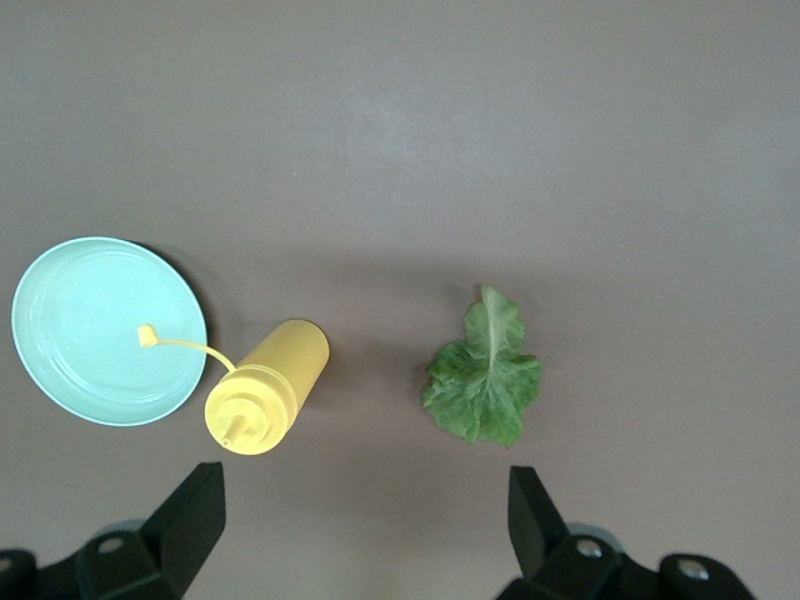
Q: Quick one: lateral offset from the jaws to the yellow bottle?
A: 9.1 cm to the left.
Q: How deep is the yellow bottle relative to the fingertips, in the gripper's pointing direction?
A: 17.1 cm.
